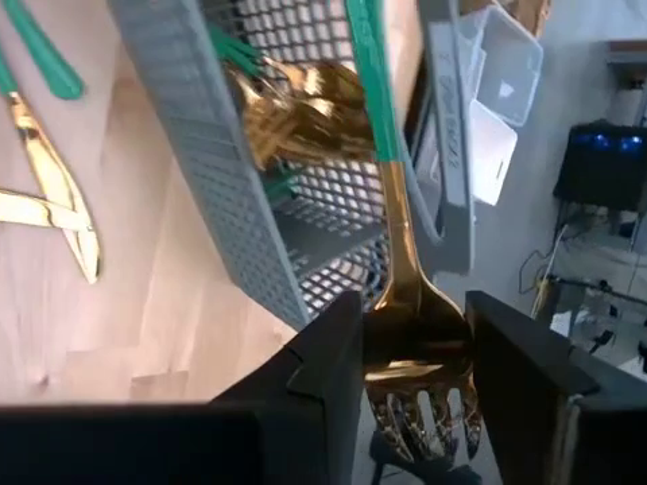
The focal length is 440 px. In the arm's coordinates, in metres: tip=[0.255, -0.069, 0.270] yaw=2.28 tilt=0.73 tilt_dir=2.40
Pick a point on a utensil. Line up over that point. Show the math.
Utensil: at (417, 328)
Spot straight below the gripper: (415, 315)
Gap right in the image ≈ -0.005 m
Gap up in the image ≈ 0.000 m
Image right, in the arm's axes = (cos(yaw), sin(yaw)) = (cos(2.28), sin(2.28)) = (-0.651, 0.759)
Image up, in the arm's axes = (-sin(yaw), cos(yaw)) = (-0.759, -0.651)
Move = gap right * image right + gap up * image up = -0.005 * (-0.651, 0.759) + 0.000 * (-0.759, -0.651) = (0.003, -0.004) m
Goal = tip + move = (0.255, -0.069) + (0.003, -0.004) = (0.258, -0.073) m
Length of the move = sqrt(0.003^2 + (-0.004)^2) = 0.005 m
Lined up already (within 0.02 m)? 0.005 < 0.02, so yes
